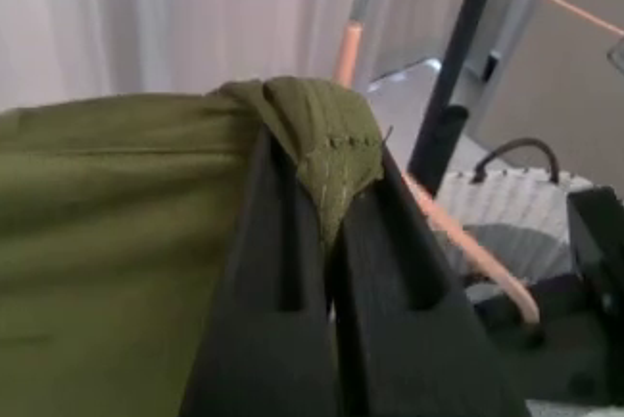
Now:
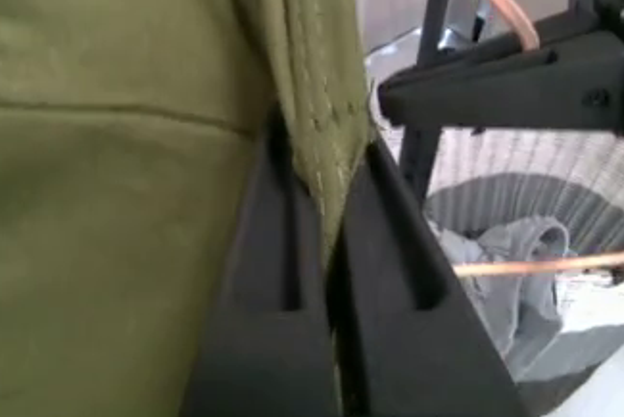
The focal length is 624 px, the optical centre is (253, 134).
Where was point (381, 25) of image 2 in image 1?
[393, 51]
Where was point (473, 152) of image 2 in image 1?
[469, 201]
